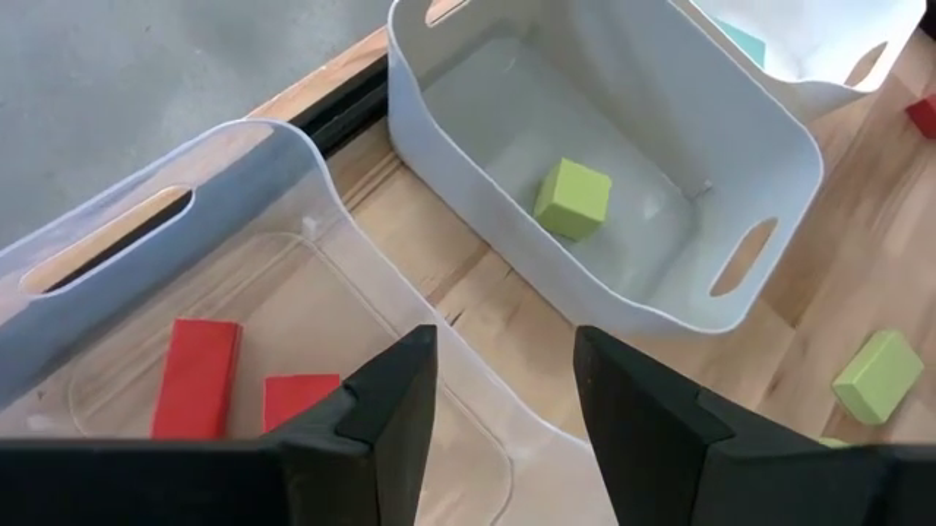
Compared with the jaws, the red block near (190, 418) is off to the left.
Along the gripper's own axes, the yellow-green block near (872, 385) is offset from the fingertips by 23.9 cm right, 11.3 cm down and 15.4 cm forward.
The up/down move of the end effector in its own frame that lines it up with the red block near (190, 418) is 6.6 cm down.
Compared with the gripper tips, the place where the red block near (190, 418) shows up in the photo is lower.
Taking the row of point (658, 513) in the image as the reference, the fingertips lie above it.
